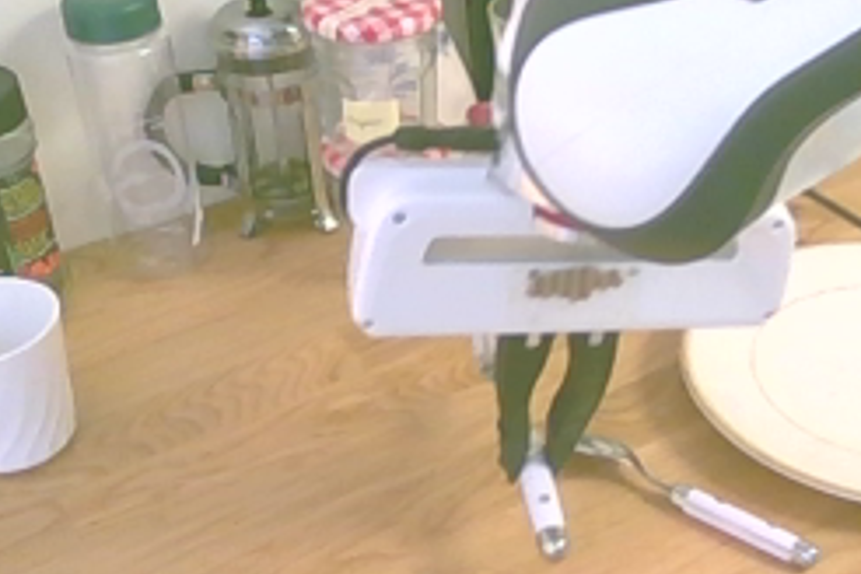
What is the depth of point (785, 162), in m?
0.396
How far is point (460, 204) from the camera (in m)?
0.569
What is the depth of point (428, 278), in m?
0.589
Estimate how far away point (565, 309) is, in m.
0.612
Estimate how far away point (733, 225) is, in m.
0.407
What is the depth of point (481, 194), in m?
0.569
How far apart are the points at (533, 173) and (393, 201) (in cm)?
14.7
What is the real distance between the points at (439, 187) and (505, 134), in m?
0.037
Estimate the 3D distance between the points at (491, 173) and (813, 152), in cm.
18.4
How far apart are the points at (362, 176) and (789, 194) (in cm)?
20.7
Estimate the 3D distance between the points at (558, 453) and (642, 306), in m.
0.098
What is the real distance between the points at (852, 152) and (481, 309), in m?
0.205
